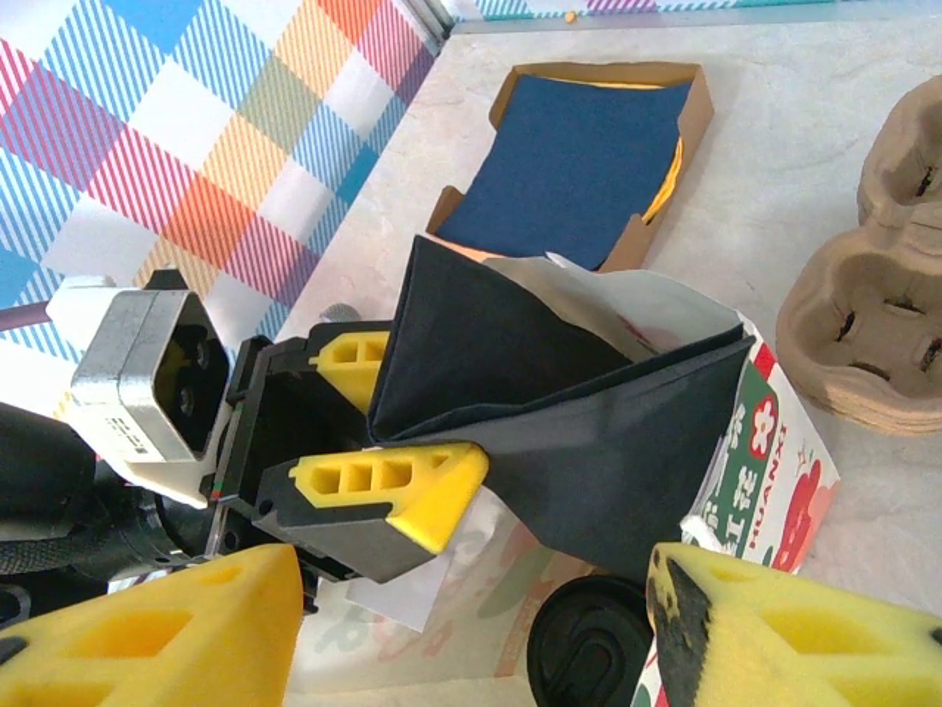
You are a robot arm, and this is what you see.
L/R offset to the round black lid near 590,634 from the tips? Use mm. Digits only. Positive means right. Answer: +64
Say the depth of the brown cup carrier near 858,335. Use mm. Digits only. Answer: 356
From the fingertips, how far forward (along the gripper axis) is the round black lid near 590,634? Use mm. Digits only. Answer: 137
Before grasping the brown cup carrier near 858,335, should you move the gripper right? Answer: yep
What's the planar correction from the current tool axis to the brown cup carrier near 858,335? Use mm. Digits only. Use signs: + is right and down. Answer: (+242, +73)
